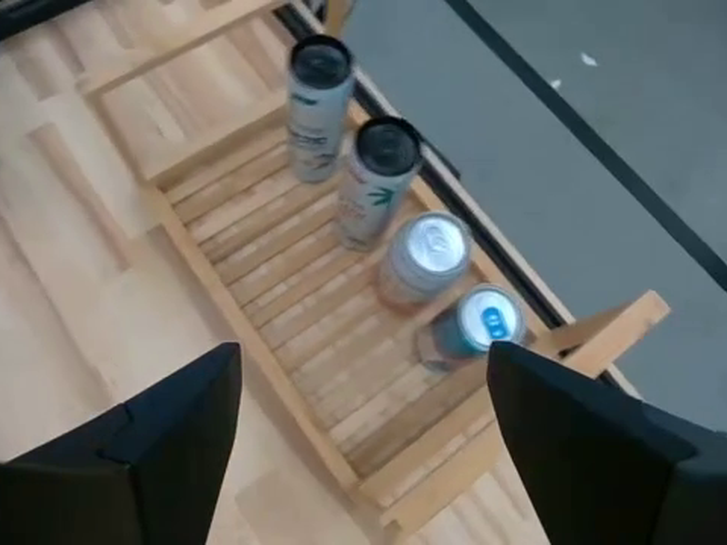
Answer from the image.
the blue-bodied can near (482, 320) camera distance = 37 cm
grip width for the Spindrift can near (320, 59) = 5 cm
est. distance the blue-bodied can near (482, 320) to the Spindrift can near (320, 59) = 25 cm
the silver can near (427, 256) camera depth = 39 cm
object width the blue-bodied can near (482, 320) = 4 cm
